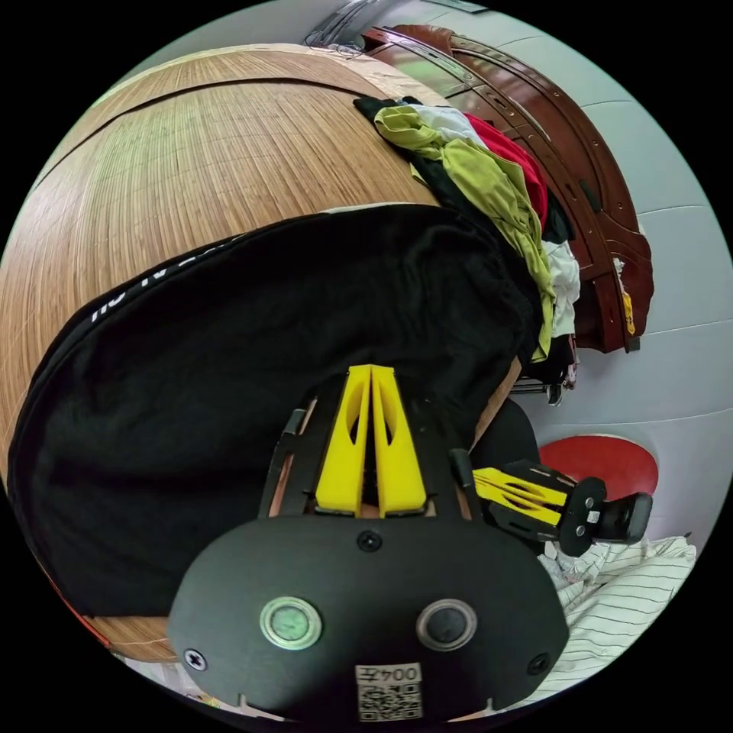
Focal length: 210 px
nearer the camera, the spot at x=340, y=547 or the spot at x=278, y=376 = the spot at x=340, y=547
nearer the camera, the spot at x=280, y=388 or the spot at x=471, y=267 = the spot at x=280, y=388
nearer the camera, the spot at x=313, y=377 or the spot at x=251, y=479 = the spot at x=251, y=479
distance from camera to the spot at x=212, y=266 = 5.1 inches
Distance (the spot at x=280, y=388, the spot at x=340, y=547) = 5.4 inches
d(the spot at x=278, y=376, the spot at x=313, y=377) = 1.2 inches
